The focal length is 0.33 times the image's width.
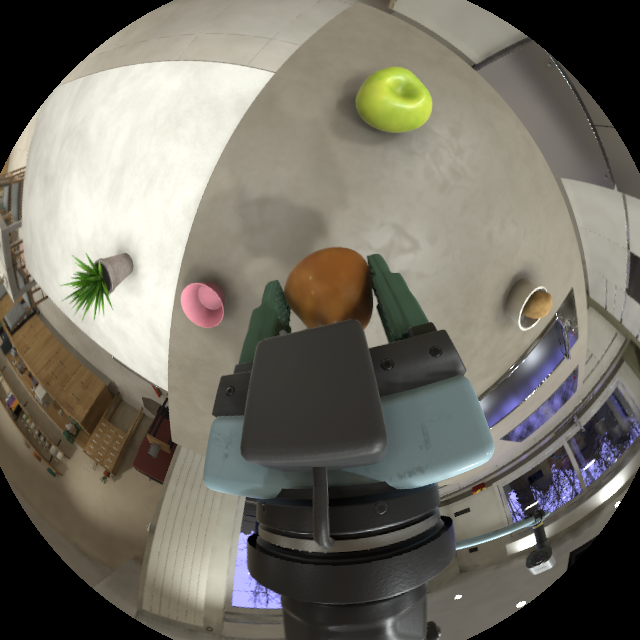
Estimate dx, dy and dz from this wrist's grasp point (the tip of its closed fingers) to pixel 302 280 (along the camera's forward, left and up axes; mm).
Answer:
(-26, 15, -3)

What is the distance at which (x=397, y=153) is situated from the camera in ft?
0.56

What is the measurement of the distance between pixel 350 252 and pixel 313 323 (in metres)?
0.05

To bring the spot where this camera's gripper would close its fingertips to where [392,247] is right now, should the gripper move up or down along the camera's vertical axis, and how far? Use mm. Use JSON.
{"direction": "up", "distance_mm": 58}

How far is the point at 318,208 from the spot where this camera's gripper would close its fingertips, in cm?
10.9

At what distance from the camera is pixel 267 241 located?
23.0 cm

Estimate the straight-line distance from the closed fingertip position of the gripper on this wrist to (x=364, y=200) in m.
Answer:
0.12

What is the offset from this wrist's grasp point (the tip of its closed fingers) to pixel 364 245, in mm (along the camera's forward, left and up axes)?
(76, -47, 58)

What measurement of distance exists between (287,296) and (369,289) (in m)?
0.06

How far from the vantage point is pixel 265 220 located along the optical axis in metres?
0.22

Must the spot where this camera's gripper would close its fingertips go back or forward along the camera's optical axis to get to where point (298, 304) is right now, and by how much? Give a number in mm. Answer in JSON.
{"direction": "back", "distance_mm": 22}

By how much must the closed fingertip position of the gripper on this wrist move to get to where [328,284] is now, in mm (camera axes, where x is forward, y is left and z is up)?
(-34, 0, -7)

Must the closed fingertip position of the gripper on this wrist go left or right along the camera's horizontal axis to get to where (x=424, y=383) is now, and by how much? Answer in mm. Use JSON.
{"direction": "right", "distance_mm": 28}

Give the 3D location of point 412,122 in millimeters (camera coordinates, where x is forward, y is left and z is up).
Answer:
(116, -82, 174)

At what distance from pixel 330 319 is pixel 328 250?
4.7cm

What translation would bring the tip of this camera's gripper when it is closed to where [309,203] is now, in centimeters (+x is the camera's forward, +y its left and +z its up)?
(5.2, 1.6, 9.9)

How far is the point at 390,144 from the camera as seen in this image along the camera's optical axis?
0.17 metres

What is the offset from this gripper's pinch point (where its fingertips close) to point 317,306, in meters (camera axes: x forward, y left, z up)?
(-0.034, 0.006, -0.020)

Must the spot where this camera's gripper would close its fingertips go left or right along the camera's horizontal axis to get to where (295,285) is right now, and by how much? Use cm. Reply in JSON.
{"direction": "left", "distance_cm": 2.0}

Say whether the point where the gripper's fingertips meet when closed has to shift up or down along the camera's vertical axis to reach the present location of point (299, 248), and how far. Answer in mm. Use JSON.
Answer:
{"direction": "up", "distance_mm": 55}
